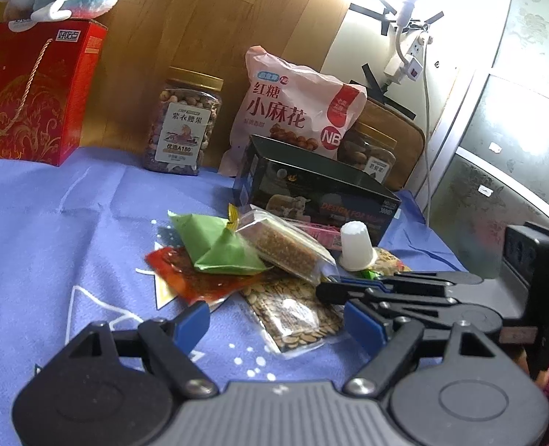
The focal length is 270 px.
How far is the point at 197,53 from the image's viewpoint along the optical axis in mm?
375

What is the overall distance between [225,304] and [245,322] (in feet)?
0.068

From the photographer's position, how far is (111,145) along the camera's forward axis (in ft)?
1.287

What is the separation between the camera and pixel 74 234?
179 millimetres

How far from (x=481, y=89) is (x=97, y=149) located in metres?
0.881

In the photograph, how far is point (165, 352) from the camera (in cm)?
7.1

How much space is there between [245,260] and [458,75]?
0.799 metres

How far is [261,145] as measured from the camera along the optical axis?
1.253 feet

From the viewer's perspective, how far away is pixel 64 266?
0.489ft

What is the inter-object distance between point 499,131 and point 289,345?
714 mm

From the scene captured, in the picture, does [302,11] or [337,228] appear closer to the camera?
[337,228]

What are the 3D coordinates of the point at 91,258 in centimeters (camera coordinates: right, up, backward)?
(-13.1, -2.3, -16.3)

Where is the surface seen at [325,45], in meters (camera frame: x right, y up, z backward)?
(0.094, 0.343, -0.439)

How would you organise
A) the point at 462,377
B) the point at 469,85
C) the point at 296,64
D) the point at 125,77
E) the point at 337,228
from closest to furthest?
1. the point at 462,377
2. the point at 337,228
3. the point at 125,77
4. the point at 296,64
5. the point at 469,85

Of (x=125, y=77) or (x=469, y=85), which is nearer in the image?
(x=125, y=77)

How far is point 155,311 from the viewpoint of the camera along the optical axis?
159mm

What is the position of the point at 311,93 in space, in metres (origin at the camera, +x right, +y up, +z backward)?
(0.061, 0.222, -0.426)

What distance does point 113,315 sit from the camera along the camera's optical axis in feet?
0.450

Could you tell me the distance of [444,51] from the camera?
519mm

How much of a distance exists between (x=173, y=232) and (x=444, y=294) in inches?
9.36

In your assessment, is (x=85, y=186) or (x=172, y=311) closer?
(x=172, y=311)

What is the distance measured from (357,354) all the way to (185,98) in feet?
1.204

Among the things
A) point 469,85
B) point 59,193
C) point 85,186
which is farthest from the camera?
point 469,85
